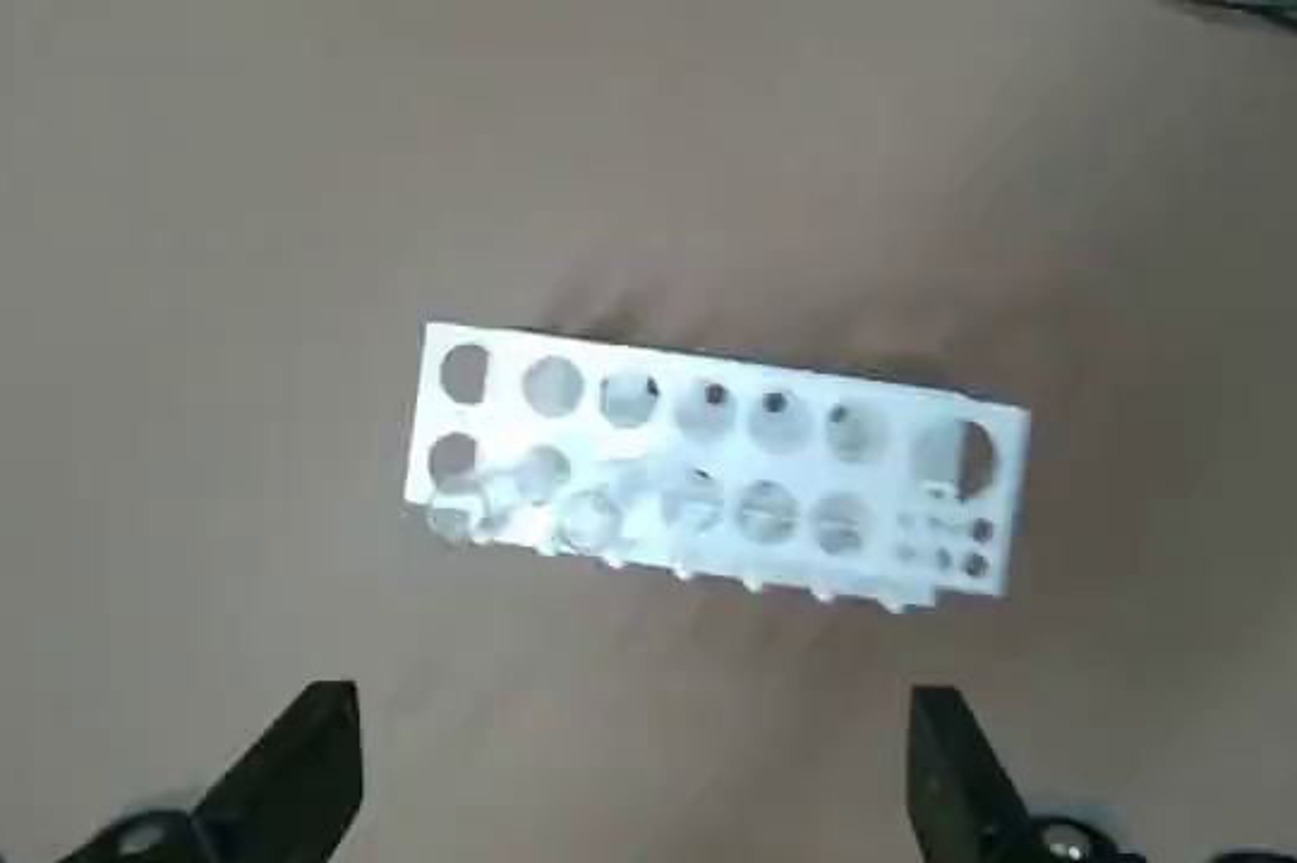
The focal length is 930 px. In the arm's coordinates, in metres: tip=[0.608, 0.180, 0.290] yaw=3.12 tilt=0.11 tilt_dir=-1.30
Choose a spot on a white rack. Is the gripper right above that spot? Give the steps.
White rack: at (722, 468)
Where the gripper would land: (693, 522)
Error right in the image ≈ 0.011 m
Error up in the image ≈ 0.020 m
Image right, in the arm's axes = (cos(yaw), sin(yaw)) = (cos(3.12), sin(3.12)) = (-1.000, 0.022)
Image up, in the arm's axes = (-sin(yaw), cos(yaw)) = (-0.022, -1.000)
Move = error right × image right + error up × image up = 0.011 × (-1.000, 0.022) + 0.020 × (-0.022, -1.000) = (-0.011, -0.020) m
New position = tip + move = (0.608, 0.180) + (-0.011, -0.020) = (0.597, 0.160) m
Distance to move = √((-0.011)² + (-0.020)²) = 0.023 m
Lined up (within 0.02 m)? 0.023 ≥ 0.02, so no
